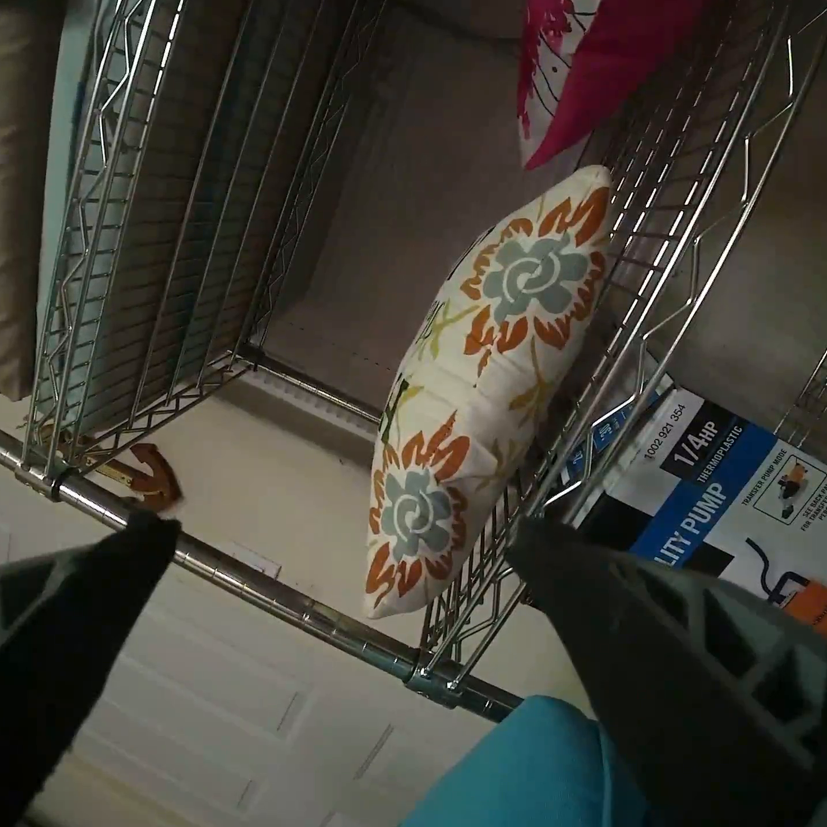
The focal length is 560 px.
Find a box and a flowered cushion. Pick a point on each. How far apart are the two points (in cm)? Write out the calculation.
Box: pixel (706, 495), depth ≈ 35.8 cm
Flowered cushion: pixel (491, 352), depth ≈ 35.7 cm
Difference across the image ≈ 17.7 cm
Depth difference = 35.8 - 35.7 = 0.1 cm
Straight-line distance = sqrt(difference across the image^2 + depth difference^2) = sqrt(17.7^2 + 0.1^2) = 17.7 cm
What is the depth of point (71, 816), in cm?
147.8
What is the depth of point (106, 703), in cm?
131.7
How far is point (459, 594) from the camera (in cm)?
40.9
